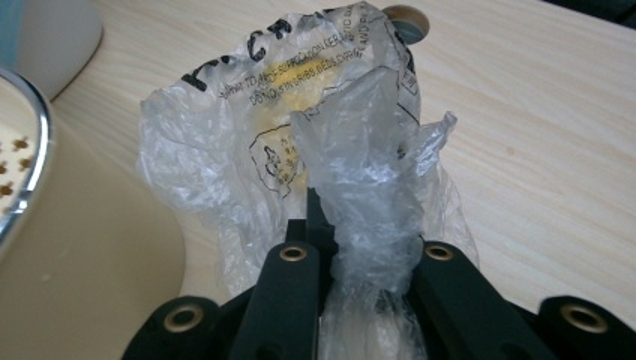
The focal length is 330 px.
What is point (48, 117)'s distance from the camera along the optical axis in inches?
4.20

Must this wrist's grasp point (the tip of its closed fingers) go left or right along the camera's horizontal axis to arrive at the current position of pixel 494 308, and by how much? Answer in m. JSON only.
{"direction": "right", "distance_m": 0.022}

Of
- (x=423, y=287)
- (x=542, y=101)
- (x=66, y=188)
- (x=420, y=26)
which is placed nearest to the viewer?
(x=423, y=287)

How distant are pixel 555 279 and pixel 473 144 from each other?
10.3cm

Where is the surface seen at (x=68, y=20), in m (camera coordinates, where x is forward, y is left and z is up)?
(0.263, 0.202, 0.131)

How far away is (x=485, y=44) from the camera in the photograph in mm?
278

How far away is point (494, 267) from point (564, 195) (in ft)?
0.246

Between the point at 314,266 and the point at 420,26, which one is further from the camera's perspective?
the point at 420,26

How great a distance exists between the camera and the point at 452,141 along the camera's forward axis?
0.243m

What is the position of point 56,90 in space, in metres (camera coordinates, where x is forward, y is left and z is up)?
(0.274, 0.221, 0.077)

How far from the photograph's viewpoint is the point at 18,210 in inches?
3.70

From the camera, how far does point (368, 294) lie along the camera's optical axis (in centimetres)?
7.6

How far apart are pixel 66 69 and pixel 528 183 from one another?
37.7 cm

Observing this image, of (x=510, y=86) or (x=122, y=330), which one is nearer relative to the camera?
(x=122, y=330)

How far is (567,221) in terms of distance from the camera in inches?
8.51

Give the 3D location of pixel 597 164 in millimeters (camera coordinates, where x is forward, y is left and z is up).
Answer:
(231, -201, 12)

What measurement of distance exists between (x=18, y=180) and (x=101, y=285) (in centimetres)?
5.3

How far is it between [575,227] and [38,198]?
0.283 metres

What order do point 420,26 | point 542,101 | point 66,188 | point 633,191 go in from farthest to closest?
point 420,26 > point 542,101 > point 633,191 > point 66,188

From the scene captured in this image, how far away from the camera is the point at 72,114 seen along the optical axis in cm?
27.1

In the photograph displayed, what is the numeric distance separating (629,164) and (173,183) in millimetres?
299

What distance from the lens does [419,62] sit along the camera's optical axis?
27.4 cm

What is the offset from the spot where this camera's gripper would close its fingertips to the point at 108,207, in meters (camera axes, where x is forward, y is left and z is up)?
(0.024, 0.096, -0.003)

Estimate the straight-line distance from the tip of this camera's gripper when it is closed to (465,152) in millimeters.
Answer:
165

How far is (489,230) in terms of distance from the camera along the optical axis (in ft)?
0.710

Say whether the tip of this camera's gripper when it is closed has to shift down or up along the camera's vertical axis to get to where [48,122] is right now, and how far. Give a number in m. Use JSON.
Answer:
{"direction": "up", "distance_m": 0.027}
